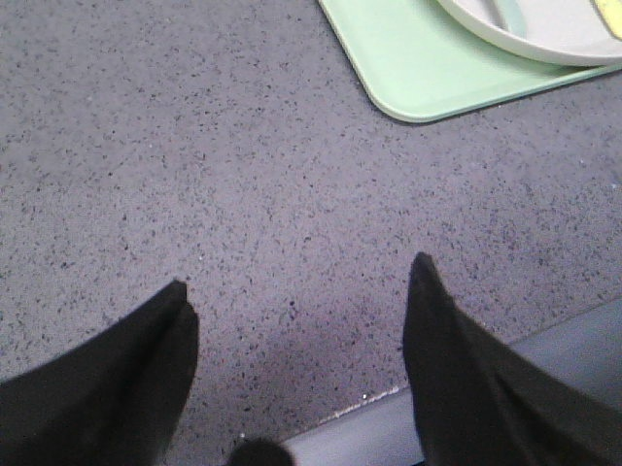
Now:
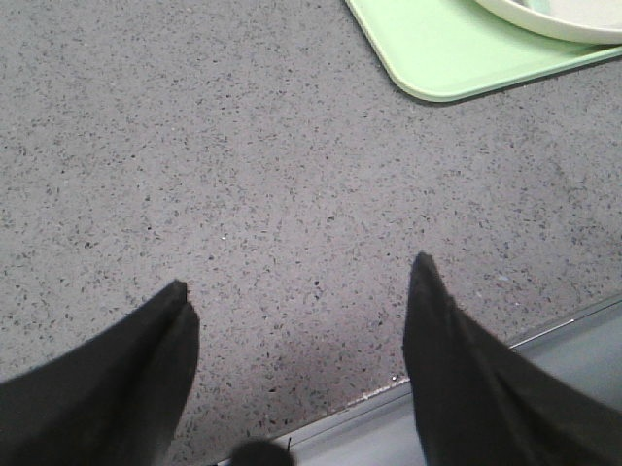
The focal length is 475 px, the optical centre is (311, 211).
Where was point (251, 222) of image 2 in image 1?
[228, 243]
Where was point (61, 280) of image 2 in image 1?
[38, 300]
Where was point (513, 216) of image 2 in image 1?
[483, 238]
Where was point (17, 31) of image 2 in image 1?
out of view
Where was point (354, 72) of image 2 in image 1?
[333, 89]
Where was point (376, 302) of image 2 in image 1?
[349, 322]
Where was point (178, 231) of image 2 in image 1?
[155, 251]
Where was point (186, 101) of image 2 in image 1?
[164, 117]
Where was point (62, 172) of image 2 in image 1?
[38, 190]
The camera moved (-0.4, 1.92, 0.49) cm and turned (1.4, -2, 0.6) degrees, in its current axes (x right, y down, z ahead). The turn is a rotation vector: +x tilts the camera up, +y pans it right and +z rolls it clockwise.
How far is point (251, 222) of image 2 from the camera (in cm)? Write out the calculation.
Same point in image 1: (228, 243)
Lens distortion: small
Without the rotation = (228, 243) rotated by (-1.4, 2, -0.6) degrees = (245, 255)
Disparity in y = 255 - 222 = 33 px
Pixels from centre = 255 - 211 = 44 px
Depth = (focal length * move down - pixels from centre * move ahead) / disparity = (475 * 1.92 - 44 * 0.49) / 33 = (912 - 21.56) / 33 = 890.44 / 33 = 27.0 cm
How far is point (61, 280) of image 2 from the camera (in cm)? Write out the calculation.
Same point in image 1: (38, 300)
Lens distortion: small
Without the rotation = (38, 300) rotated by (-1.4, 2, -0.6) degrees = (59, 313)
Disparity in y = 313 - 280 = 33 px
Pixels from centre = 313 - 211 = 102 px
Depth = (focal length * move down - pixels from centre * move ahead) / disparity = (475 * 1.92 - 102 * 0.49) / 33 = (912 - 49.98) / 33 = 862.02 / 33 = 26.1 cm
